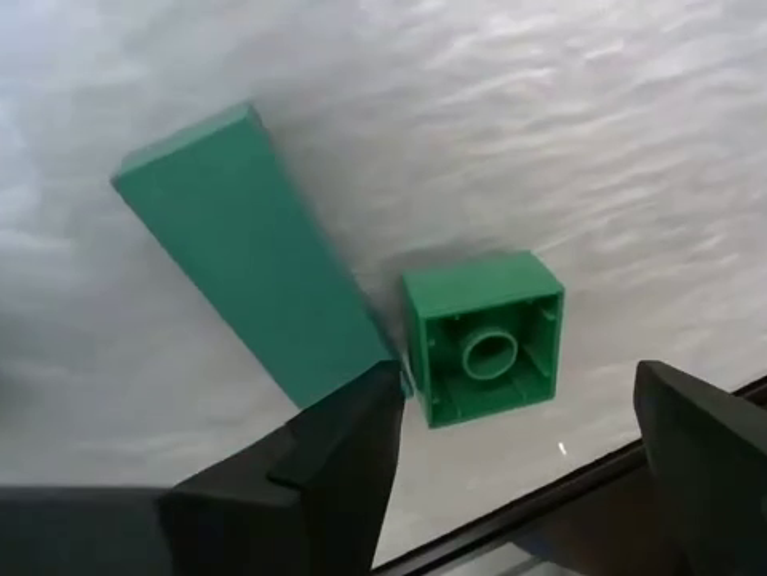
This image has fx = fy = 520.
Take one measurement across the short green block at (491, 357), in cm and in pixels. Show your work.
Physical size ≈ 3.9 cm
Endpoints: (475, 261), (501, 409)
Apparent size = √((501 − 475)² + (409 − 261)²) = 150 px
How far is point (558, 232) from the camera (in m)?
0.145
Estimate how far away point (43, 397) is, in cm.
12.2
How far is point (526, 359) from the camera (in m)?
0.140
